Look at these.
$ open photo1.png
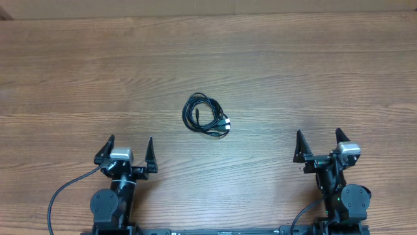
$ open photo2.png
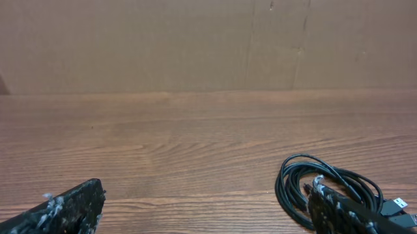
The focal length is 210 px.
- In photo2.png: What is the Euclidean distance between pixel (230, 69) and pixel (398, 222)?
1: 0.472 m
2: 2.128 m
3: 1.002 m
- 1
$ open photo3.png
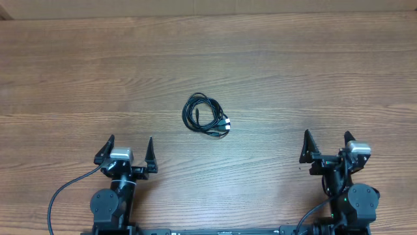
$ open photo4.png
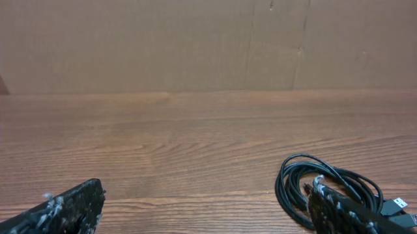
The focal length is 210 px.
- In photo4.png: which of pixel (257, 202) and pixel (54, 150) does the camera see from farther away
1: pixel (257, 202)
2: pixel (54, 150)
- 2
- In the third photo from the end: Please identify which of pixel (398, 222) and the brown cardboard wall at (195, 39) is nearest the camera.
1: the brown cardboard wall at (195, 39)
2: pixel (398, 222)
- 2
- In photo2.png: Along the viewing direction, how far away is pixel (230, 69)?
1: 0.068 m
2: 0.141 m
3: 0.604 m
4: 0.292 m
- 3
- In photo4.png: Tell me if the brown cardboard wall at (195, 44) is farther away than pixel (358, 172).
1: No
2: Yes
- 2
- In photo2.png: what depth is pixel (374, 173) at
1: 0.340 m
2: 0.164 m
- 1
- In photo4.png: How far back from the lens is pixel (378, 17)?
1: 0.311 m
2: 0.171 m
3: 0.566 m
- 3
